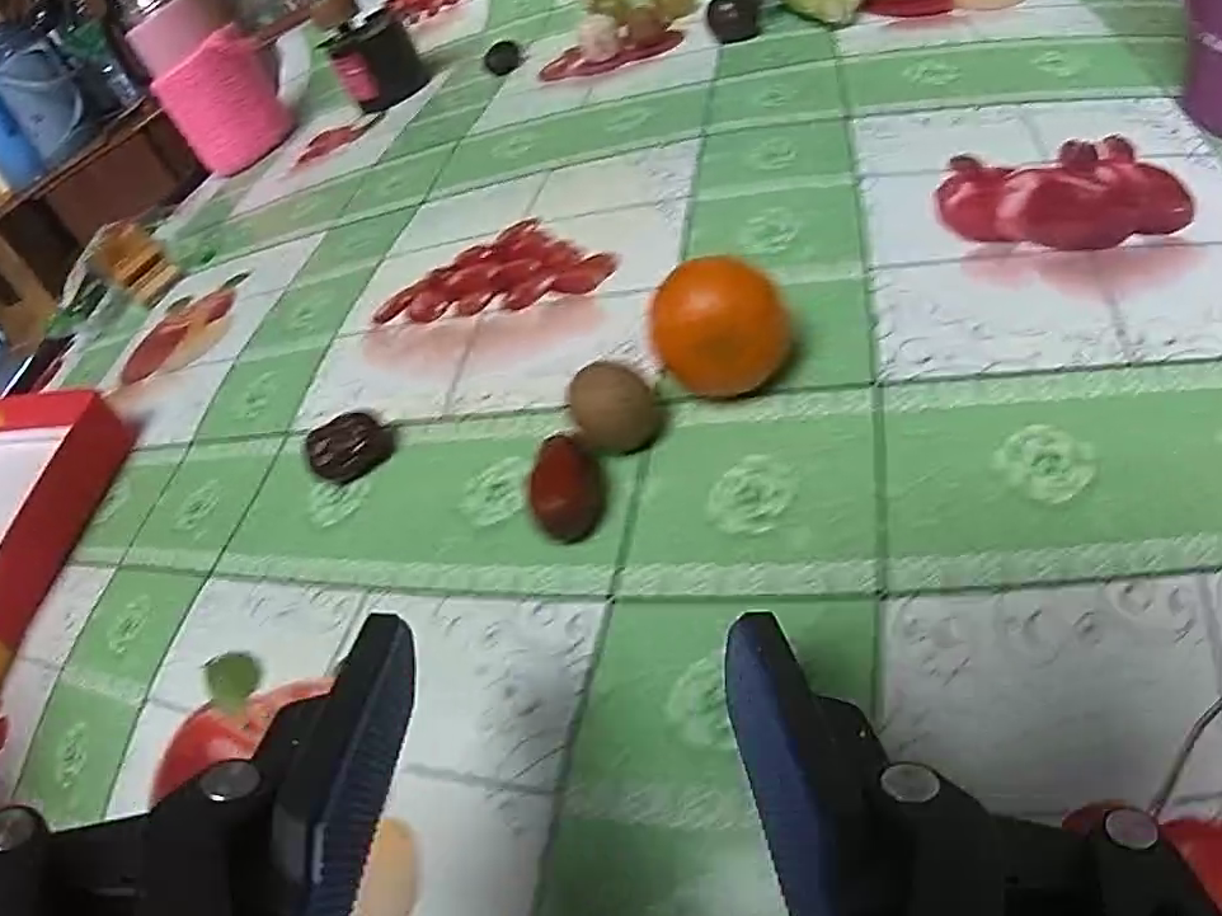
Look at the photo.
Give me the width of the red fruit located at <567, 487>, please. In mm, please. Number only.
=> 20
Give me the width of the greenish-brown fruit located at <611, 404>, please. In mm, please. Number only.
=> 25
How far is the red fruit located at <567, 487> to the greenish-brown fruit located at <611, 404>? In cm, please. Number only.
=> 2.3
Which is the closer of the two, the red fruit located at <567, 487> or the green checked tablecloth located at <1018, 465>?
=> green checked tablecloth
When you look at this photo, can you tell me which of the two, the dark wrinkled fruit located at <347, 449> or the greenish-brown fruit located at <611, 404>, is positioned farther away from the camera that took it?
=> dark wrinkled fruit
